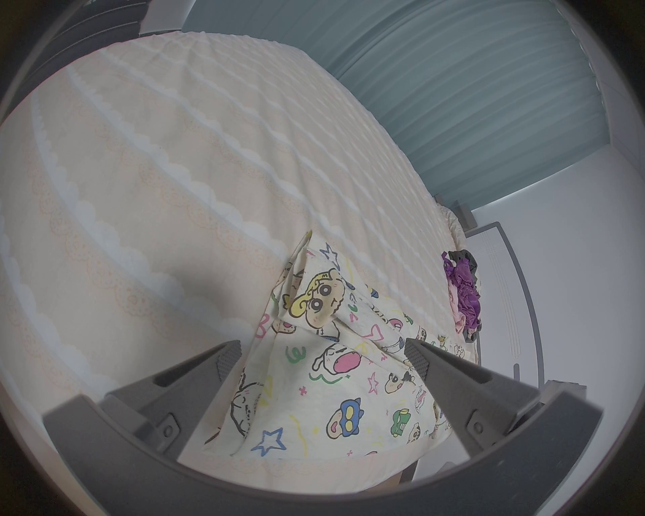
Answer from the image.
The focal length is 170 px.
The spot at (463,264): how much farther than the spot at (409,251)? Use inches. The gap is 9.0 inches.
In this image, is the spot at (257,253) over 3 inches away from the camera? yes
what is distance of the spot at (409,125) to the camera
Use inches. The depth is 41.1 inches.
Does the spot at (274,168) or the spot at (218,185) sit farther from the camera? It's the spot at (274,168).
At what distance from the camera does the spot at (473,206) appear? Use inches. Estimated at 57.3 inches.
